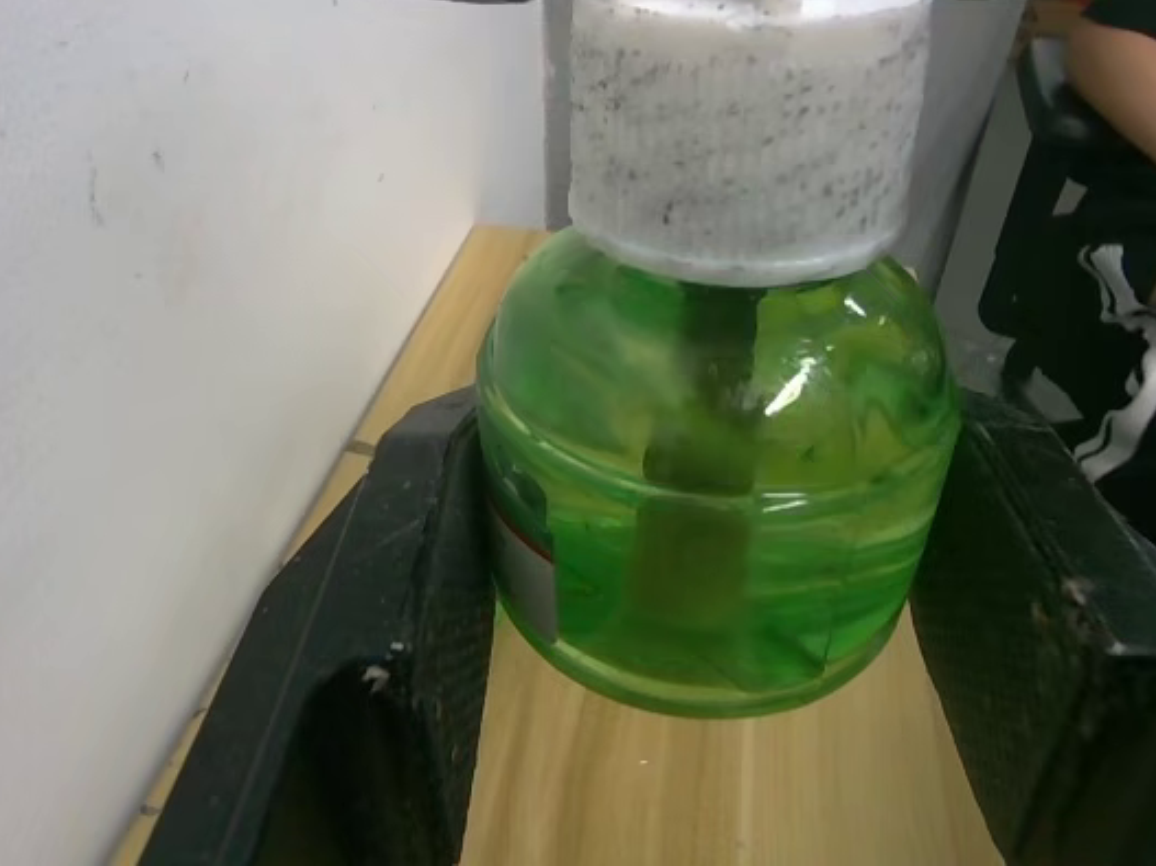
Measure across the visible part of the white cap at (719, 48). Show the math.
Physical span ~ 2.4 cm
Opposite edges: (573, 47), (926, 51)
Span in the image = sqrt((926 - 573)**2 + (51 - 47)**2) = 353 px
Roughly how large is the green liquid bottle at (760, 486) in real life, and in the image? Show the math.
Physical span ~ 3.7 cm
Opposite edges: (485, 461), (935, 502)
Span in the image = sqrt((935 - 485)**2 + (502 - 461)**2) = 452 px
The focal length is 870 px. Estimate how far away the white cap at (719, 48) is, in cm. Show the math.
Depth = focal length * physical span / span in the image = 870 * 2.4 / 353 = 5.9 cm
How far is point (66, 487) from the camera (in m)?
0.28
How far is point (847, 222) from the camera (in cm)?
6.0
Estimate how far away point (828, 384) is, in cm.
6.5
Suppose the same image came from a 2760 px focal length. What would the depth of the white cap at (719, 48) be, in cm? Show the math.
Depth = focal length * physical span / span in the image = 2760 * 2.4 / 353 = 18.8 cm
